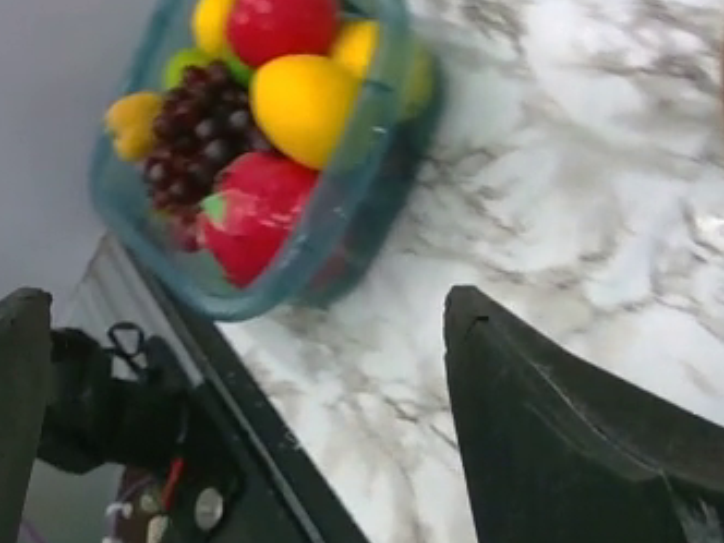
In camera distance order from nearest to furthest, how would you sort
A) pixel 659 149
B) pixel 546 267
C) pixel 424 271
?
1. pixel 659 149
2. pixel 546 267
3. pixel 424 271

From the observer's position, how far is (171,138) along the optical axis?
2.054 feet

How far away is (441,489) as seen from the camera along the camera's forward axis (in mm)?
476

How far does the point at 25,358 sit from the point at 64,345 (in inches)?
19.14

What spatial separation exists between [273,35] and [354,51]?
0.178ft

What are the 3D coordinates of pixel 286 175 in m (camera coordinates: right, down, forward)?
(-0.047, -0.060, 0.533)

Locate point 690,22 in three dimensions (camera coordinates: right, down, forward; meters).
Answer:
(0.167, -0.127, 0.442)

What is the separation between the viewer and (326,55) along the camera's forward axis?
567mm

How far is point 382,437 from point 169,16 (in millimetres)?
438

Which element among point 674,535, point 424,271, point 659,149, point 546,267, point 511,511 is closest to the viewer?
point 674,535

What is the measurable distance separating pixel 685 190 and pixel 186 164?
13.43 inches

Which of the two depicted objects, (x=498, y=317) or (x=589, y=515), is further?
(x=498, y=317)

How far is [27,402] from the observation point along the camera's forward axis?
0.131 m

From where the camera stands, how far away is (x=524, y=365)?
10.6 centimetres

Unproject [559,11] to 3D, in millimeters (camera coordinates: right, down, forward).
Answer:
(117, -155, 510)

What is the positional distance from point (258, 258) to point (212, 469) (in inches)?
6.98

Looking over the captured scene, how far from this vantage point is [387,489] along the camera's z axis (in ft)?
1.655

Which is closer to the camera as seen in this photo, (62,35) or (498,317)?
(498,317)

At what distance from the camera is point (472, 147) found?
53.0cm

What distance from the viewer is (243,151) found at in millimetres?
607

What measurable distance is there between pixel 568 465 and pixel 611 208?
1.239 feet

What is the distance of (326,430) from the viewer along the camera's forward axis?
556 mm
